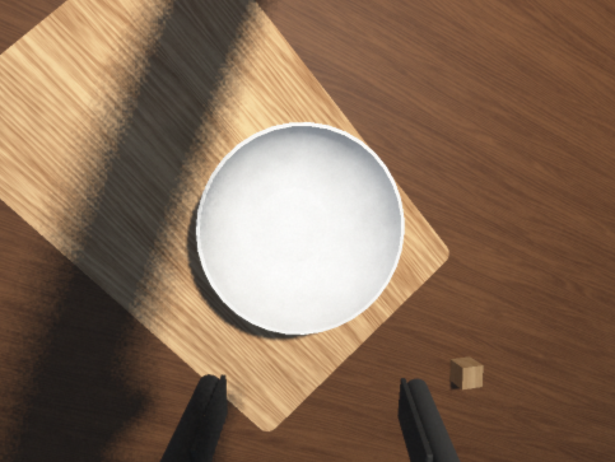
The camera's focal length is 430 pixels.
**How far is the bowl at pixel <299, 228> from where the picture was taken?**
44.6 cm.

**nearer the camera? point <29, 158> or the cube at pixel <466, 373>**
Point <29, 158>.

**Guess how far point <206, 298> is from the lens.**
43.6 cm.

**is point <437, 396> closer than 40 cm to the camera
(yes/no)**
No.

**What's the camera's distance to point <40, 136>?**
38.9 cm.

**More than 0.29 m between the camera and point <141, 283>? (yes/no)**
Yes.

